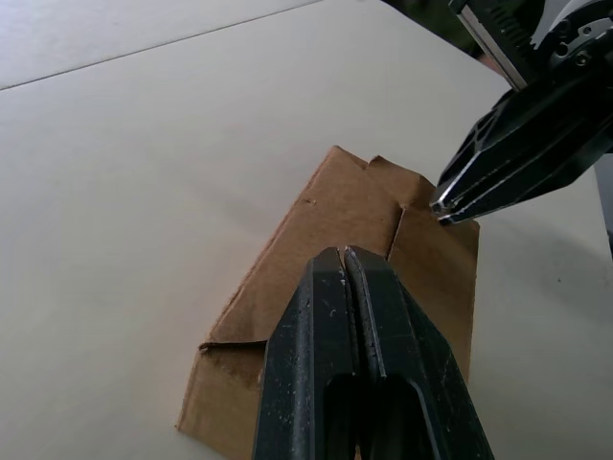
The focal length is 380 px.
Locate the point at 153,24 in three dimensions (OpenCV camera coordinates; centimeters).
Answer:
(-10.8, -14.4, 26.3)

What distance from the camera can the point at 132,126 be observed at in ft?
0.650

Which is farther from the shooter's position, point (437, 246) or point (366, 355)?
point (437, 246)

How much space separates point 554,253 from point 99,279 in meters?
0.276

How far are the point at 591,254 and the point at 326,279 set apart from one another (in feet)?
0.945

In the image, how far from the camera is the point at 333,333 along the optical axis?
0.200 ft

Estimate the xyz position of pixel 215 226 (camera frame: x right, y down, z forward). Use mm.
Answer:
(-42, -1, 173)

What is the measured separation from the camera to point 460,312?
0.378 ft

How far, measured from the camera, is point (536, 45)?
133mm

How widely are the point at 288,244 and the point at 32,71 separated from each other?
18.6 cm

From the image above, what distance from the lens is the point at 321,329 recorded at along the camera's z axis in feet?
0.202

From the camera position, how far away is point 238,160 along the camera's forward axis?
0.680 ft

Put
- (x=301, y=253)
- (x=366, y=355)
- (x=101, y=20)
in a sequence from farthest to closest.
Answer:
(x=101, y=20), (x=301, y=253), (x=366, y=355)

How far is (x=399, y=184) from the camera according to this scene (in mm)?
142

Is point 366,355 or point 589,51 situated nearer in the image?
point 366,355

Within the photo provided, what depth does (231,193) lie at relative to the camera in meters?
0.191

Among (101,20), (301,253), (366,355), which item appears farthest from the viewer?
(101,20)

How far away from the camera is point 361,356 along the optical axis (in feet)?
0.200

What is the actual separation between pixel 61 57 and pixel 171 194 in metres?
0.114

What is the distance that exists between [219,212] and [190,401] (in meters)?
0.101

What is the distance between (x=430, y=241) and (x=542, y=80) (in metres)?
0.065

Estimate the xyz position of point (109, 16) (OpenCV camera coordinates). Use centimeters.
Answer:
(-13.3, -14.3, 25.1)

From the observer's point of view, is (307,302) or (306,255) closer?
(307,302)
